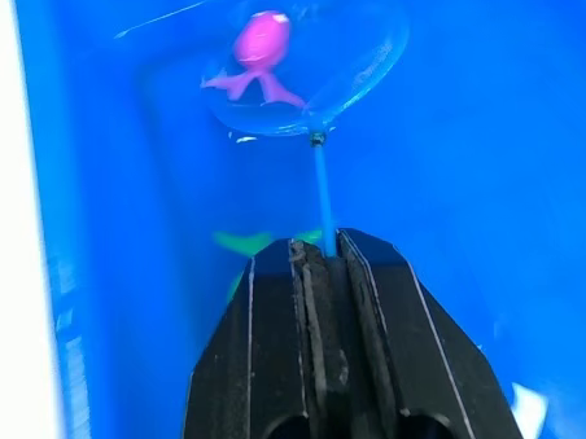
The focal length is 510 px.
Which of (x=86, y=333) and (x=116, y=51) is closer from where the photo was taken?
(x=86, y=333)

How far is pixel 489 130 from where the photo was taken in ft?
0.581

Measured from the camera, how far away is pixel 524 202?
0.166 metres

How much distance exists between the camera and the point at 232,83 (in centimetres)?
16.8

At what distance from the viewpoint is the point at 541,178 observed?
0.168 meters

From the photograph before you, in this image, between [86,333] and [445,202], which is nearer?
[86,333]

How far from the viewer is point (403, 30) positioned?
0.524 feet

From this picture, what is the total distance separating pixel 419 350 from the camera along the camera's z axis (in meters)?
0.061

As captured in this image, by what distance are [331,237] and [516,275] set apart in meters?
0.082

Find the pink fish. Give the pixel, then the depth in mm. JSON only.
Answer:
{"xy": [259, 43], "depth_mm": 168}

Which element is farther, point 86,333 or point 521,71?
point 521,71

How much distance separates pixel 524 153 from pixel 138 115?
0.459ft

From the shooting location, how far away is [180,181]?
18.3cm

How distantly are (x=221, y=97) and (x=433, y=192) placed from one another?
78 mm

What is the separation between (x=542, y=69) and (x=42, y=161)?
169mm

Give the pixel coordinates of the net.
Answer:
(323, 178)

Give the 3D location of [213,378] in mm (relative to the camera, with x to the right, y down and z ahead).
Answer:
(-10, 19, 61)

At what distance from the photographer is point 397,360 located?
60 mm

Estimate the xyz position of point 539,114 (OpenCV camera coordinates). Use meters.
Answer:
(0.086, -0.037, 0.176)
